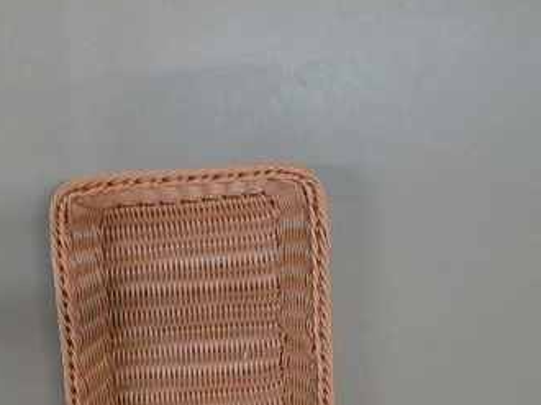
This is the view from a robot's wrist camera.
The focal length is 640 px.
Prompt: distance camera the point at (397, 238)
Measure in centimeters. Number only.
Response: 64.4

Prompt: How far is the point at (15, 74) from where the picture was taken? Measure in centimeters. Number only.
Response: 58.6

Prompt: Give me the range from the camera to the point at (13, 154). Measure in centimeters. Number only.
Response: 59.5

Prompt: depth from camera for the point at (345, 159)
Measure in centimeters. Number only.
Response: 62.9

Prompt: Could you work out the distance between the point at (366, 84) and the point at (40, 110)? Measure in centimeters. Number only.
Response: 31.6

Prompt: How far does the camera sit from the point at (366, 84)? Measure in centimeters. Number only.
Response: 62.3

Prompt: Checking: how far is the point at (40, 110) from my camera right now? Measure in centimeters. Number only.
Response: 59.3

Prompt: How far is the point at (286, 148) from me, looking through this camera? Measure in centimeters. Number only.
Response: 62.2

